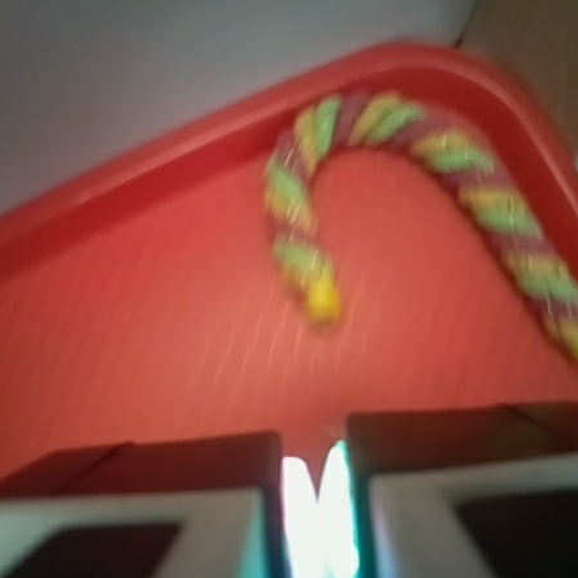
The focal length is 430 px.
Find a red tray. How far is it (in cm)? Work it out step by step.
Location: (116, 311)
Edges: (292, 81), (318, 466)
Span in the image = √((318 − 292)² + (466 − 81)²) = 386 px
Real span ≈ 14.8 cm
Distance = focal length × real span / span in the image = 430 × 14.8 / 386 = 16.5 cm
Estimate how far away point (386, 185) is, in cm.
17.3
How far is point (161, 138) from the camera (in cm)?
15.9
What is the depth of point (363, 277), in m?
0.169
